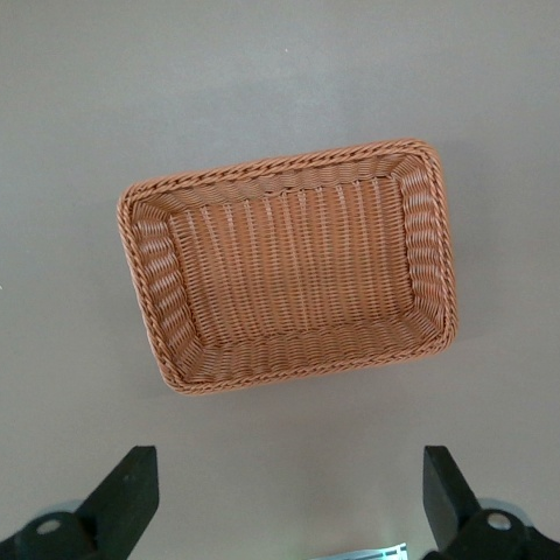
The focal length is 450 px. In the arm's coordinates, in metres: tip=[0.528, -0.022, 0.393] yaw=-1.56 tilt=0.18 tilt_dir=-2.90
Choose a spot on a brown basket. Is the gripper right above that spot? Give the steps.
Brown basket: at (281, 268)
Where the gripper would land: (296, 252)
Offset right in the image ≈ -0.018 m
Offset up in the image ≈ -0.020 m
Image right, in the arm's axes = (cos(yaw), sin(yaw)) = (cos(-1.56), sin(-1.56)) = (0.011, -1.000)
Image up, in the arm's axes = (-sin(yaw), cos(yaw)) = (1.000, 0.011)
Move = offset right × image right + offset up × image up = -0.018 × (0.011, -1.000) + (-0.020) × (1.000, 0.011) = (-0.020, 0.018) m
New position = tip + move = (0.528, -0.022) + (-0.020, 0.018) = (0.508, -0.004) m
Length of the move = √((-0.020)² + 0.018²) = 0.027 m
Lined up (within 0.02 m)? 0.027 ≥ 0.02, so no
